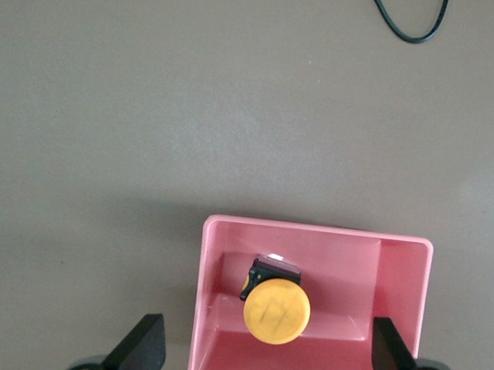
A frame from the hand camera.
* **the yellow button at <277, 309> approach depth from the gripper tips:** 0.038 m.
